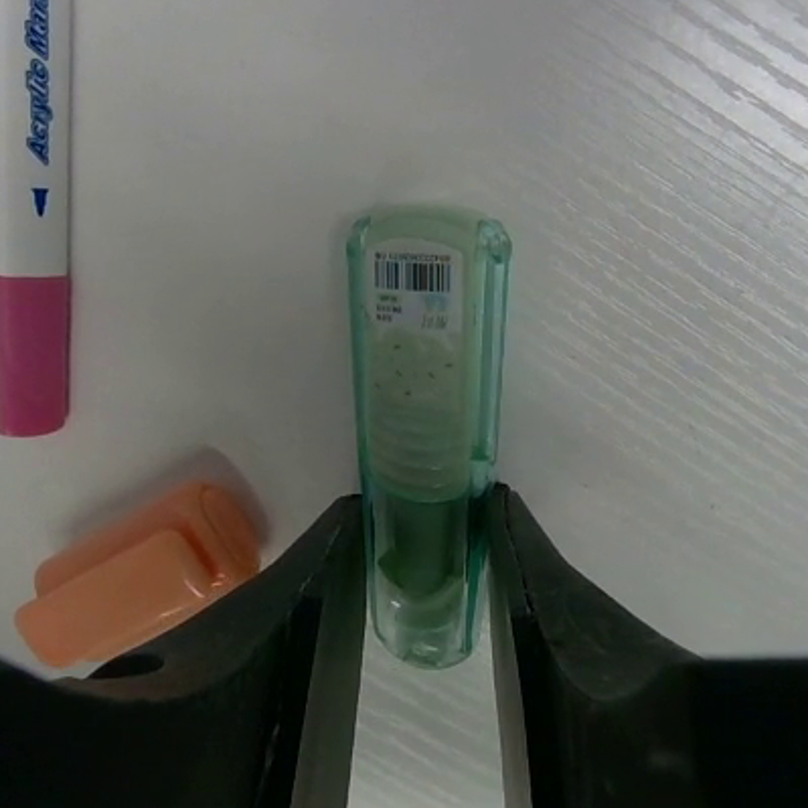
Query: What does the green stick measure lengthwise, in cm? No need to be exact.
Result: 9
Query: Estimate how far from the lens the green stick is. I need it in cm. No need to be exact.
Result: 13
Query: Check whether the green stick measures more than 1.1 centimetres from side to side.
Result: yes
